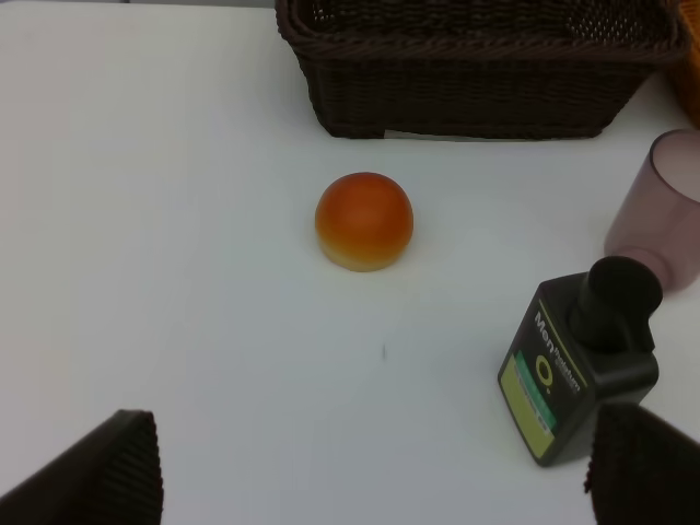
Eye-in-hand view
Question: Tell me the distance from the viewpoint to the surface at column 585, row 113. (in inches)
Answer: 19.6 in

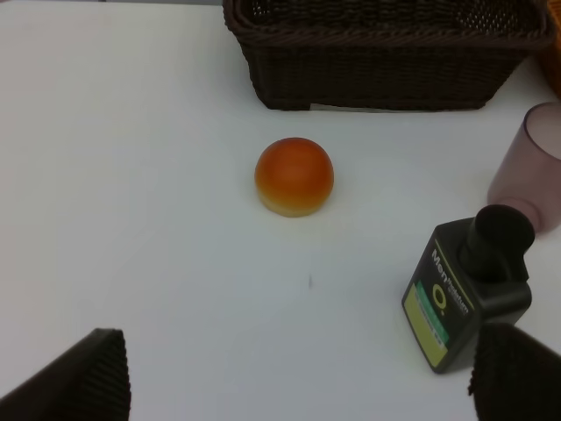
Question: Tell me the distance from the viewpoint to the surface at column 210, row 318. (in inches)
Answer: 15.4 in

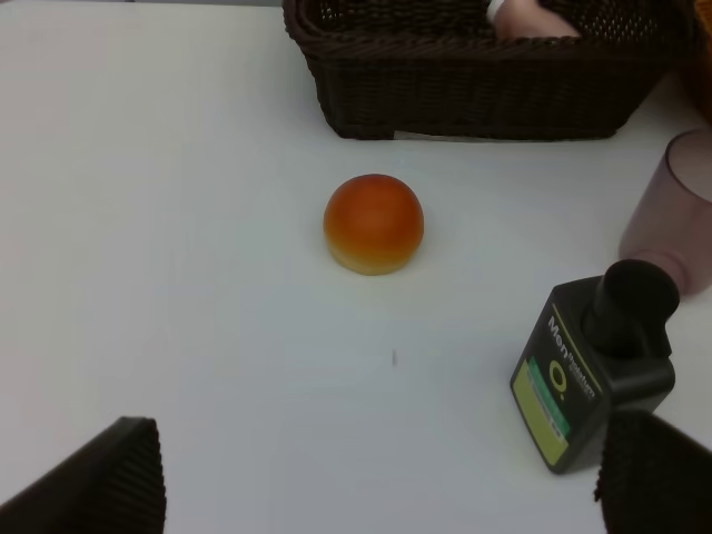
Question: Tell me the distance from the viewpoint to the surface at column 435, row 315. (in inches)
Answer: 17.1 in

